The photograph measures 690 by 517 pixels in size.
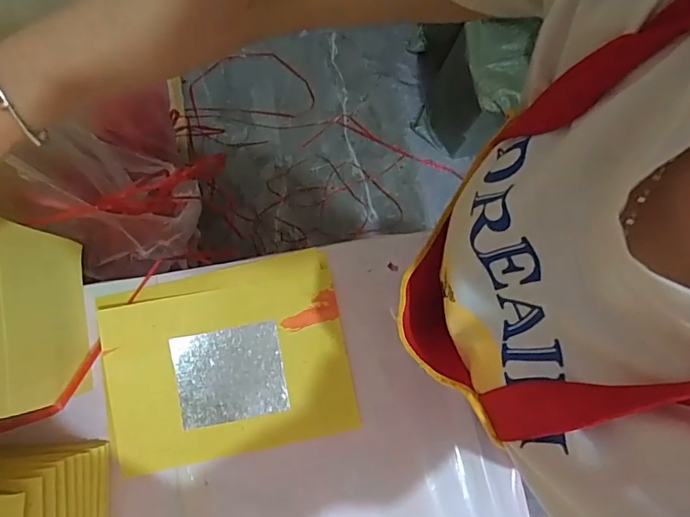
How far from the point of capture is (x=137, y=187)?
562 millimetres

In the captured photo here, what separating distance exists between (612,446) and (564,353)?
0.154ft

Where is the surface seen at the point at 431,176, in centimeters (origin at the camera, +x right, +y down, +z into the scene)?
(25.4, -24.6, 145.8)

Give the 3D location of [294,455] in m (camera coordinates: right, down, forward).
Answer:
(-0.051, 0.194, 0.477)

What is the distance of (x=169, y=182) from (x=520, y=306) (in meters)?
0.461

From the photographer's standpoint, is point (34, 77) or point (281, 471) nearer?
point (34, 77)

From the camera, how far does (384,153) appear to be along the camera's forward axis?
4.874 ft

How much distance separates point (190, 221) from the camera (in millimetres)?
565

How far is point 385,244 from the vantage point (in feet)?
1.691

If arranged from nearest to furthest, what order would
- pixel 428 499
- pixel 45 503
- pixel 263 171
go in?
1. pixel 45 503
2. pixel 428 499
3. pixel 263 171

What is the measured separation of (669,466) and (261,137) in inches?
55.75

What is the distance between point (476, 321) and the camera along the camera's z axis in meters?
0.270

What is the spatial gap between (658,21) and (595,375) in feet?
0.455

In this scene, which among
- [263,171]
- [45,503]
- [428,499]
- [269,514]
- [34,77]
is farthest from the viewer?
[263,171]

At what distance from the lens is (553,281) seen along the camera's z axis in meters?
0.232

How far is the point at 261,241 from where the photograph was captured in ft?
4.541

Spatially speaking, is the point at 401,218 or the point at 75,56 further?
the point at 401,218

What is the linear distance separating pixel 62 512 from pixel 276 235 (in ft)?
3.424

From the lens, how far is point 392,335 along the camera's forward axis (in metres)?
0.499

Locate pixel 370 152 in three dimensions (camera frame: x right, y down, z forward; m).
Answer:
(0.076, -0.325, 1.486)

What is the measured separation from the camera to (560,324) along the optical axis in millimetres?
231

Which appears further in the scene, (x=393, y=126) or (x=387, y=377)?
(x=393, y=126)

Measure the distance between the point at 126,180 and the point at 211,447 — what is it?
0.319 meters
